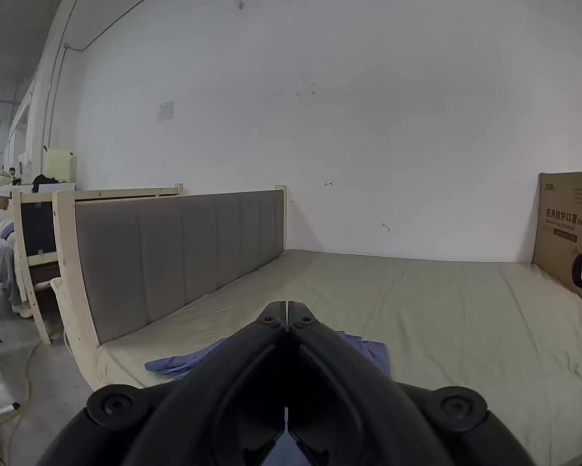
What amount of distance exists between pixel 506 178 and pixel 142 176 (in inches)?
91.24

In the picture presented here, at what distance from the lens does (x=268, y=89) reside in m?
1.185

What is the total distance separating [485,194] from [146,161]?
216.5 centimetres

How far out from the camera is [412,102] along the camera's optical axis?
37.68 inches

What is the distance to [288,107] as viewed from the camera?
1.168m

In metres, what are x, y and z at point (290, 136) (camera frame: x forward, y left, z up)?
(1.202, 0.004, 0.492)

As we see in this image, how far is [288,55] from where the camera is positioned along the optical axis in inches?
43.40

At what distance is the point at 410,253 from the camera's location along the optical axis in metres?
1.121

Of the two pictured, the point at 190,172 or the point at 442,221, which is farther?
the point at 190,172

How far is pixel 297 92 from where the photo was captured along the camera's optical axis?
44.71 inches

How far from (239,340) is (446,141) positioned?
1.215 m

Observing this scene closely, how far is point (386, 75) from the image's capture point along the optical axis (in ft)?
3.165

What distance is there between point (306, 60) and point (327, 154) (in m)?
0.523

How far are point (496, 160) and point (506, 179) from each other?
10.7 cm

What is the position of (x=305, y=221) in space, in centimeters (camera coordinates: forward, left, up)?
(127.5, -7.4, 6.0)

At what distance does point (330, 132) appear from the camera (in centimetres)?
112.7

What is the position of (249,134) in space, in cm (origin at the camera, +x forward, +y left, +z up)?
(127.9, 22.8, 53.5)

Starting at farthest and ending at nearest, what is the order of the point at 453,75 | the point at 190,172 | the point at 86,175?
the point at 86,175 → the point at 190,172 → the point at 453,75

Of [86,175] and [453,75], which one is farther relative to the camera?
[86,175]

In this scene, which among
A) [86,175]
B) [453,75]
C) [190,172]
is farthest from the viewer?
[86,175]

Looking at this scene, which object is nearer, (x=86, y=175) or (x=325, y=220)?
(x=325, y=220)

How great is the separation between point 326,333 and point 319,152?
1.174m

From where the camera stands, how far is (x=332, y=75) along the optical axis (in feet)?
3.458
